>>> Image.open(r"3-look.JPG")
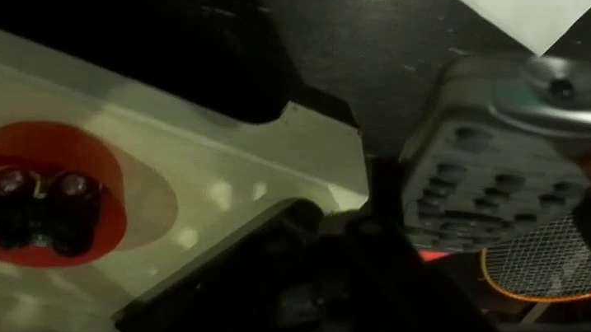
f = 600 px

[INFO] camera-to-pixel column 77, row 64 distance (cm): 46
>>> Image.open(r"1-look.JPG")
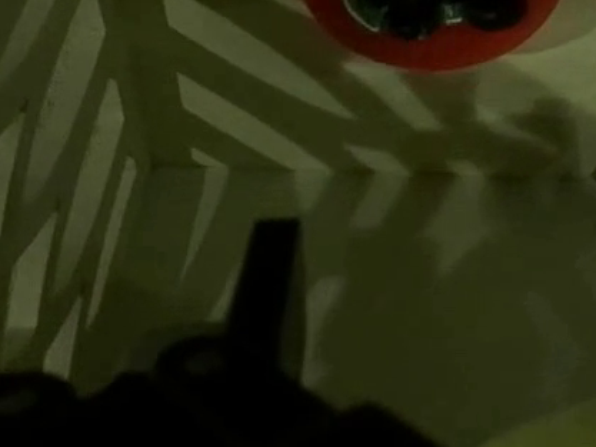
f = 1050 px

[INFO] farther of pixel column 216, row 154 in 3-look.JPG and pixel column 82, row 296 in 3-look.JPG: pixel column 82, row 296 in 3-look.JPG
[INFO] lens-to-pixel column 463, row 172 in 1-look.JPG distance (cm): 61
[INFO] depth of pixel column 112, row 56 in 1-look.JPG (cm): 53
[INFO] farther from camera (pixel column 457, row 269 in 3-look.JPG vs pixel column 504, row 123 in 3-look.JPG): pixel column 457, row 269 in 3-look.JPG
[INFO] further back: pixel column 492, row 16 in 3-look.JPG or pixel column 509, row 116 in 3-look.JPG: pixel column 492, row 16 in 3-look.JPG
